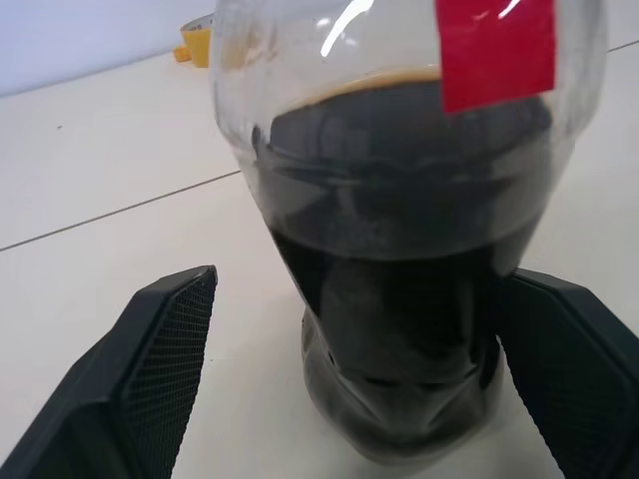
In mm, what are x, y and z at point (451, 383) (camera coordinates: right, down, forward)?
(29, 31, 85)

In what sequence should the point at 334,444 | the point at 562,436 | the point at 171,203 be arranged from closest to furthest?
1. the point at 562,436
2. the point at 334,444
3. the point at 171,203

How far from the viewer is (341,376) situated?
0.090 meters

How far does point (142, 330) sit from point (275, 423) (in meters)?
0.060

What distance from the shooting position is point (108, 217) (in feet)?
0.759

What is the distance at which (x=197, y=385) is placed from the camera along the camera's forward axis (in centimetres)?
8.6

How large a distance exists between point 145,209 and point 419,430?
19.6 cm

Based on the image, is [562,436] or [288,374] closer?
[562,436]

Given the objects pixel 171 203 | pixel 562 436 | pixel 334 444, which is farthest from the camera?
pixel 171 203

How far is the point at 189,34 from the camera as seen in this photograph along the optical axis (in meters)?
0.394

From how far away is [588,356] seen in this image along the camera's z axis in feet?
0.209

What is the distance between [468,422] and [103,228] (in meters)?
0.212

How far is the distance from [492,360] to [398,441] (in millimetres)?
30

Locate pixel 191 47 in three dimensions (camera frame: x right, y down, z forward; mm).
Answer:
(-133, -204, 408)

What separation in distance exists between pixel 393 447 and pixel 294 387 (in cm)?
3.3

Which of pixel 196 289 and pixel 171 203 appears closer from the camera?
pixel 196 289

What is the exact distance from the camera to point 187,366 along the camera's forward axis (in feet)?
0.263

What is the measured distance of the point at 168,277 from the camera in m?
0.092

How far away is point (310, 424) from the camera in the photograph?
0.110 m

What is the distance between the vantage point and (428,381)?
0.269 ft

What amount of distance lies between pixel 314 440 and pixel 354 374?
0.036 m

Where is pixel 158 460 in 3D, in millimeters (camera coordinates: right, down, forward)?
(-27, 37, 66)

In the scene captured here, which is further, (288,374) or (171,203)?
(171,203)
